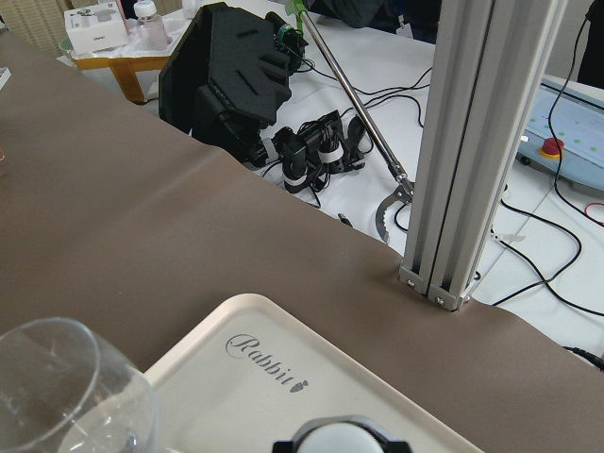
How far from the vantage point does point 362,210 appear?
680 millimetres

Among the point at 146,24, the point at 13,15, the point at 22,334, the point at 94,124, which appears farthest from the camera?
the point at 13,15

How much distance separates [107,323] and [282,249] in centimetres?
19.7

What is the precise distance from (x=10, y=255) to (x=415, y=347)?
47.3 cm

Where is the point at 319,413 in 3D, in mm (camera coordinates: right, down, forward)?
(14, 157, 363)

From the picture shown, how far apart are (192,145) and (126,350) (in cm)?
33.3

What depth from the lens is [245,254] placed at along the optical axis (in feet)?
1.62

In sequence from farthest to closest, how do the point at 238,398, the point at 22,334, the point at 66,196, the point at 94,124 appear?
the point at 94,124, the point at 66,196, the point at 238,398, the point at 22,334

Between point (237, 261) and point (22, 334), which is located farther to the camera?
point (237, 261)

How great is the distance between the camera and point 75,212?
56.4 cm

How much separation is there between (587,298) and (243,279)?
43.0 cm

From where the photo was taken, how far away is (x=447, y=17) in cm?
26.7

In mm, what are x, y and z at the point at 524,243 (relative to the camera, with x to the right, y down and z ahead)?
(313, 27, 617)

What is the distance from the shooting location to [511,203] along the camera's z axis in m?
0.68

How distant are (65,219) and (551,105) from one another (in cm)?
82.3

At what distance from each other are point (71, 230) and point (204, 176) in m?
0.18

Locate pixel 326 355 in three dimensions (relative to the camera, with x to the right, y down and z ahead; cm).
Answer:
(2.1, 11.9, 39.7)

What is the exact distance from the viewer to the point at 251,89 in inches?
28.97

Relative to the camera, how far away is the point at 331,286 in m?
0.45

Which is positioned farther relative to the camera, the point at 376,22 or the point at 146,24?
the point at 376,22

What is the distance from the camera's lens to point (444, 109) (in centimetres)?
30.8

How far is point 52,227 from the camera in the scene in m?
0.55

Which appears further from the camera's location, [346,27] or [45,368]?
[346,27]
